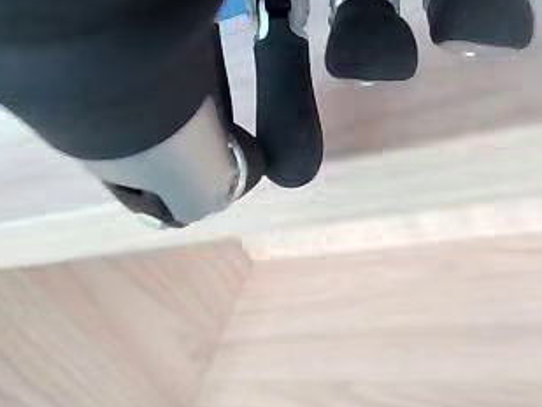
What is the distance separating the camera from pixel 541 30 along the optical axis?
0.466 feet

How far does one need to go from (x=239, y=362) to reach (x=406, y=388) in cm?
14.4

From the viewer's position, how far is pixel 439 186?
0.408ft

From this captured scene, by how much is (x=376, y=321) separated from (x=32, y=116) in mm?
422

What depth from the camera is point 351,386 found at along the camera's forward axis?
439 mm

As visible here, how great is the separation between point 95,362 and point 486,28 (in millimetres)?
405

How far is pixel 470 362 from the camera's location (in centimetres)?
41.2

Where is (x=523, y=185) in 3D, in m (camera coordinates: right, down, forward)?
(0.052, -0.004, 0.117)

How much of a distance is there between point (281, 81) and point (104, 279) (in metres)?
0.363

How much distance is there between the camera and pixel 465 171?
0.397 ft

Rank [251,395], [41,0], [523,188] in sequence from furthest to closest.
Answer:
[251,395]
[523,188]
[41,0]

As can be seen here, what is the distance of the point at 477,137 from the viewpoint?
0.118 m

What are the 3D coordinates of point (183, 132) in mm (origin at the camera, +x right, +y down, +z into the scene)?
(-13, -11, 81)

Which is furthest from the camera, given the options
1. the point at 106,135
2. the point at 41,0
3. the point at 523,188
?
the point at 523,188

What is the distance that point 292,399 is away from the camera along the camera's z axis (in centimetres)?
45.4

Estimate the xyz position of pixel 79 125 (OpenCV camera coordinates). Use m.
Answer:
(-0.025, -0.010, 0.070)

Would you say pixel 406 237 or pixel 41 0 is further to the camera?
pixel 406 237

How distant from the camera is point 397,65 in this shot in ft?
0.417

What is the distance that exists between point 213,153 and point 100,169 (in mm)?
18

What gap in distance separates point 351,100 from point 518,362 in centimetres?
32.1

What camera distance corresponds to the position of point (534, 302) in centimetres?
41.7

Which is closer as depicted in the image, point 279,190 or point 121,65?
point 121,65

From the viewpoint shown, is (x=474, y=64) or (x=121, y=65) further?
(x=474, y=64)
